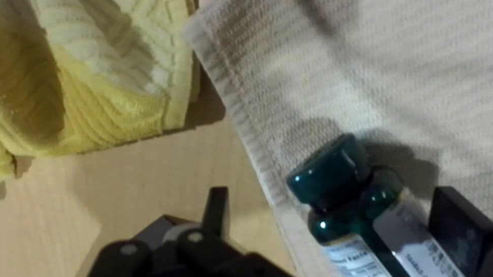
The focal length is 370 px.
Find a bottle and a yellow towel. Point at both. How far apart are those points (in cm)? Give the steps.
Bottle: at (370, 232), depth ~ 16.2 cm
Yellow towel: at (63, 65), depth ~ 20.1 cm
Offset in the image plane ~ 17.4 cm
Depth offset = 20.1 - 16.2 = 3.9 cm
Total distance = sqrt(offset in the image plane**2 + depth offset**2) = sqrt(17.4**2 + 3.9**2) = 17.8 cm
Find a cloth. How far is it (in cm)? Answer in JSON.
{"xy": [431, 66], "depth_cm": 17.5}
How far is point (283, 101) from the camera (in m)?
0.20
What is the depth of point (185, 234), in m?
0.12
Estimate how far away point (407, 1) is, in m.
0.17
